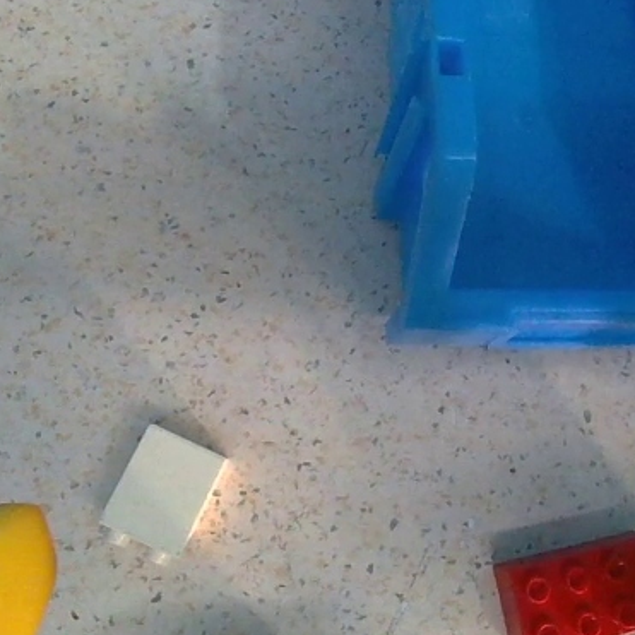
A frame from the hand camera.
Prompt: How much lateral travel brings the tool tip in line with the small white brick located at [154, 507], in m? Format: JSON Count left as positive.
Response: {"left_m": 0.080}

Prompt: How far in front of the end effector tip, along its axis, is the small white brick located at [154, 507], in m? Format: JSON
Response: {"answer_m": 0.108}

